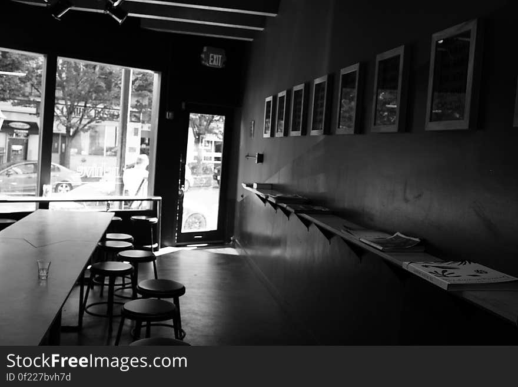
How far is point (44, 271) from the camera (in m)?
2.967
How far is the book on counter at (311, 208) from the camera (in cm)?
413.7
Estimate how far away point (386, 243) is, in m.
2.758
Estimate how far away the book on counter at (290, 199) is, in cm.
473.0
